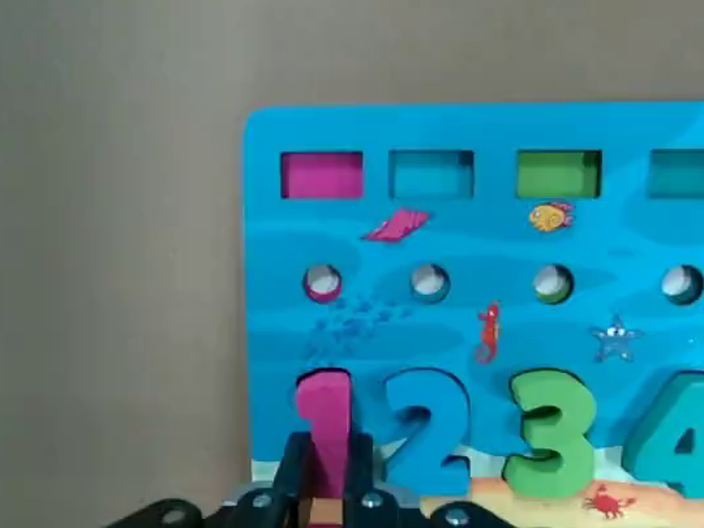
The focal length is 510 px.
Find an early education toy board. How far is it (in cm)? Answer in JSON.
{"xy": [532, 286], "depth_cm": 15.5}
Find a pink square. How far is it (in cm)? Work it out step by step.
Pixel: (312, 175)
Edges: (282, 176), (361, 176)
Size in the image = 361 - 282 = 79 px
Real size: about 2.5 cm
Distance from the camera = focal length * real size / size in the image = 510 * 2.5 / 79 = 16.1 cm
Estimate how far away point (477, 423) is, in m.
0.160
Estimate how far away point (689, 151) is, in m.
0.149
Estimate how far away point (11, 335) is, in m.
0.169
